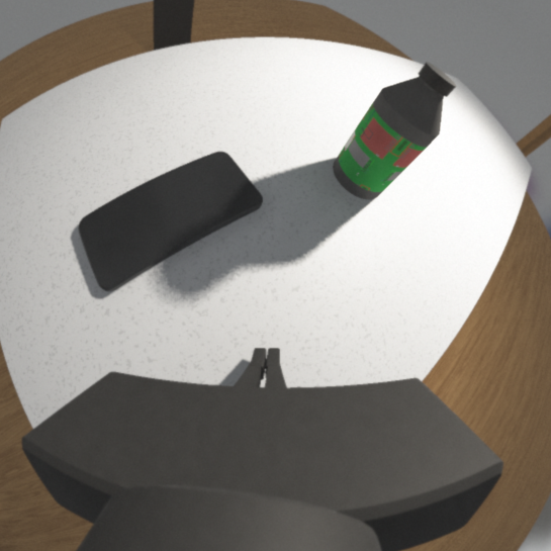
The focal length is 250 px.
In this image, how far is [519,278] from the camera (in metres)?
1.426

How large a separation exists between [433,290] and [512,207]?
1.474 ft

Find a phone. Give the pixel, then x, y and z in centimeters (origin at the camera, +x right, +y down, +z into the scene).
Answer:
[165, 217], at (-8.6, -4.5, 18.0)

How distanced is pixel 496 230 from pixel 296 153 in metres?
0.386

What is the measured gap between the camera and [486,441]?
2.960 ft

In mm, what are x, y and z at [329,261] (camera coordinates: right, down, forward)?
(46, -12, 212)

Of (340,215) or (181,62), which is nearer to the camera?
(340,215)

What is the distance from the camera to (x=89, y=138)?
194 millimetres

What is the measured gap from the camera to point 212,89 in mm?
253

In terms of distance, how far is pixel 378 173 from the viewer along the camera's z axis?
0.206m

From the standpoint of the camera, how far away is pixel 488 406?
3.193 ft

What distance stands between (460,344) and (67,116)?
1.586m

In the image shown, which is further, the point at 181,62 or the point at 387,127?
the point at 181,62

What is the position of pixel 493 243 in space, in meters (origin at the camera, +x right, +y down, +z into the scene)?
(0.363, -0.055, 0.307)

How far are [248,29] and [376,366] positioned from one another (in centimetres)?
289.5

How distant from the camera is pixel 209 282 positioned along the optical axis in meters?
0.182

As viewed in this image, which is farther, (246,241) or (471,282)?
(471,282)

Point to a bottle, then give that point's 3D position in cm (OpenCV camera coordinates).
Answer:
(393, 132), at (9.4, -11.4, 16.4)

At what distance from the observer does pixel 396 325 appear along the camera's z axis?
20.9 cm
